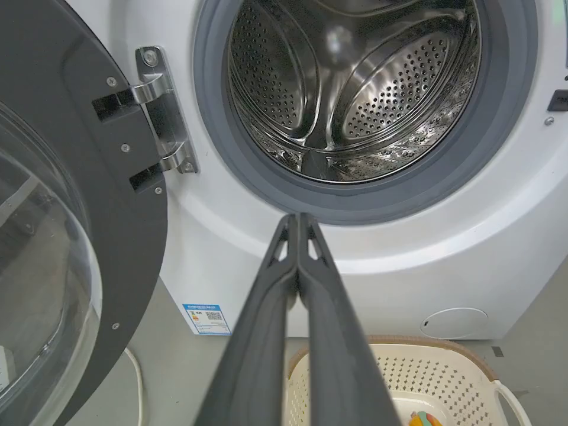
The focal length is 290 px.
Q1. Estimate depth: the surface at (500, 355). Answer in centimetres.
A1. Roughly 52.5 centimetres from the viewpoint.

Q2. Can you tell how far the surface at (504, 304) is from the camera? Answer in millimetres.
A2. 444 millimetres, roughly.

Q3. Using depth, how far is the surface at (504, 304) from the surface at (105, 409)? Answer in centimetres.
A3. Looks like 73.4 centimetres.

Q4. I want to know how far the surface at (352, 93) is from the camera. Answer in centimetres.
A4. It's roughly 61.1 centimetres from the lens.

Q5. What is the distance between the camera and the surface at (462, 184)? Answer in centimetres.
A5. It's about 33.5 centimetres away.

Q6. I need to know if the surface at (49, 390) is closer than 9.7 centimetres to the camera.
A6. Nope

